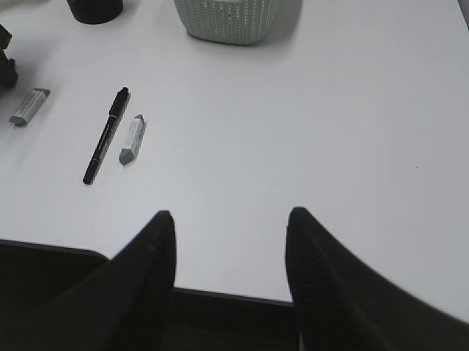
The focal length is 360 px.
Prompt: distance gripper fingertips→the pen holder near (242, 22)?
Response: Around 40.5 cm.

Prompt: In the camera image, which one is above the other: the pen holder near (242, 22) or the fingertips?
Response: The pen holder near (242, 22).

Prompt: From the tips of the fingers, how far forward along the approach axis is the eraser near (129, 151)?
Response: Around 26.4 cm.

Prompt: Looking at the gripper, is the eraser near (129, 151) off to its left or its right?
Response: Left.

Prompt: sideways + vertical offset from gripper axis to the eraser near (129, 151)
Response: Left by 10.7 cm, then down by 7.8 cm.

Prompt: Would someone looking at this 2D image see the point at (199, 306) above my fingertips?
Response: No.

